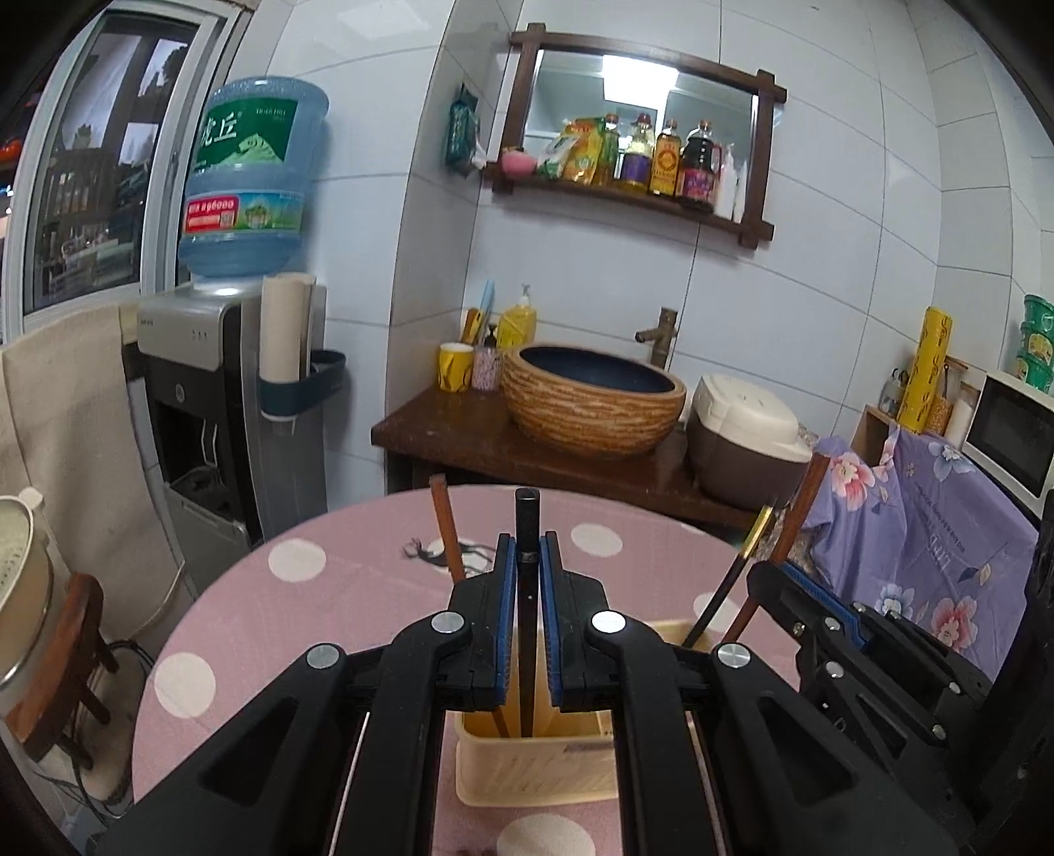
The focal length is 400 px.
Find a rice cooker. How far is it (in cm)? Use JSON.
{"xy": [748, 455], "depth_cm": 59.8}
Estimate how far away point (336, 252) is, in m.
0.675
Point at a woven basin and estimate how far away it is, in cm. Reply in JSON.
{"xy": [576, 400], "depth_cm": 67.8}
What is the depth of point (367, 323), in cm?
72.5
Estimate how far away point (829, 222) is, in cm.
77.9
